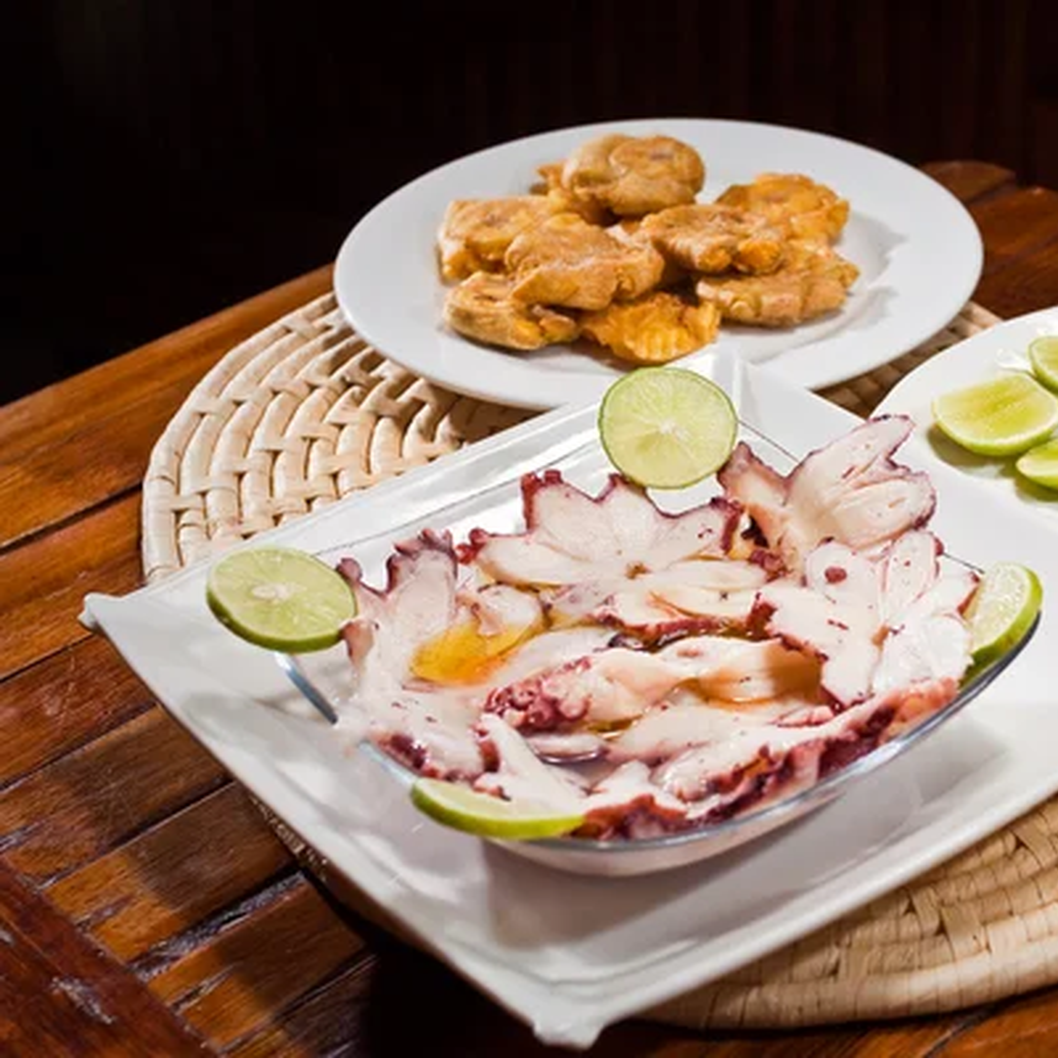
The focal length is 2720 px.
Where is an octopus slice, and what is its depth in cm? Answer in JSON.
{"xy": [651, 683], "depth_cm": 80.7}
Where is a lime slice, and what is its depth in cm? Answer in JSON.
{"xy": [488, 813], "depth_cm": 72.9}
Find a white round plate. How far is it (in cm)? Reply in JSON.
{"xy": [813, 353], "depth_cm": 110.3}
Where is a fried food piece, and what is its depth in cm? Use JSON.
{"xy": [784, 289], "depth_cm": 112.9}
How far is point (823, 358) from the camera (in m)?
1.098
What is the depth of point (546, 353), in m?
1.118
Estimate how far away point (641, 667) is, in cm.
80.7
